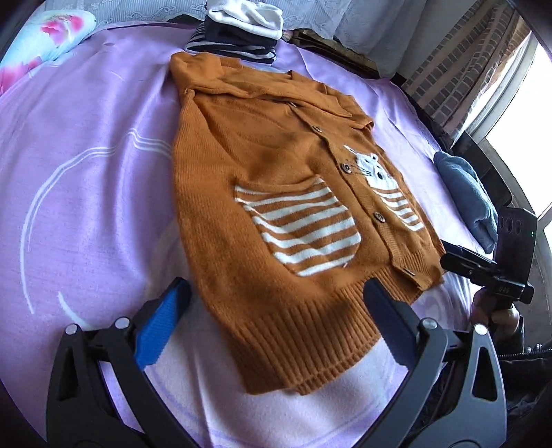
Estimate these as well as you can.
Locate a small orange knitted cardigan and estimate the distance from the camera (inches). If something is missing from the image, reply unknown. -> 262,165, 6 in
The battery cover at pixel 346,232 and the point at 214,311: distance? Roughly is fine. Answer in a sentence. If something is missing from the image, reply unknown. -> unknown
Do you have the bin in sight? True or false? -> False.
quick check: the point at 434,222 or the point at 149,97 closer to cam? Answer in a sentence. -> The point at 149,97 is in front.
